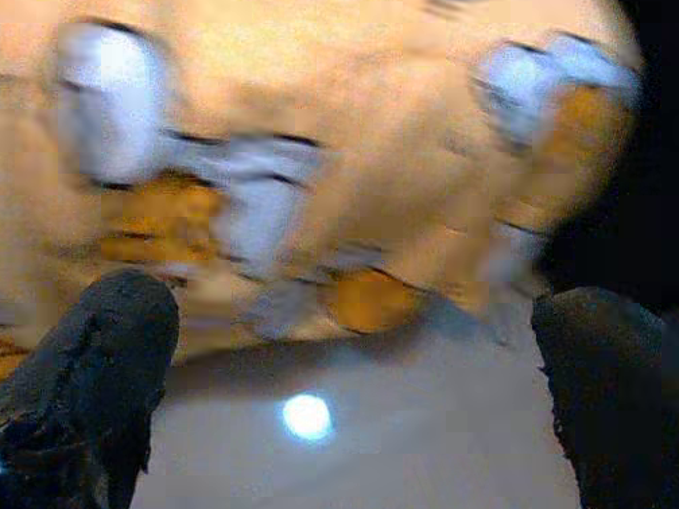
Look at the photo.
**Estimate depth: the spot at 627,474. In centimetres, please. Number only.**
7.7

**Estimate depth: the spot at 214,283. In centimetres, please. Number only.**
47.6

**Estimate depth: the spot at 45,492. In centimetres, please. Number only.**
5.8

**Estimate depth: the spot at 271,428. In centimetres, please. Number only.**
86.8

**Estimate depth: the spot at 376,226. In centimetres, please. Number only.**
60.5

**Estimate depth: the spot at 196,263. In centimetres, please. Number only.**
45.2

